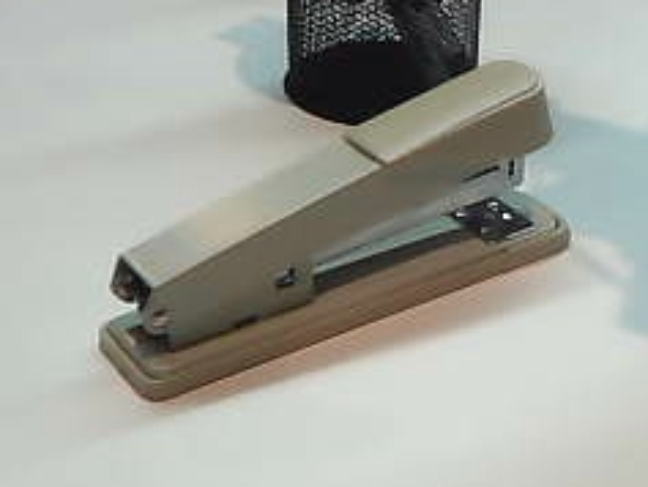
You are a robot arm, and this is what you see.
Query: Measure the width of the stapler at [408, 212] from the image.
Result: about 53 millimeters
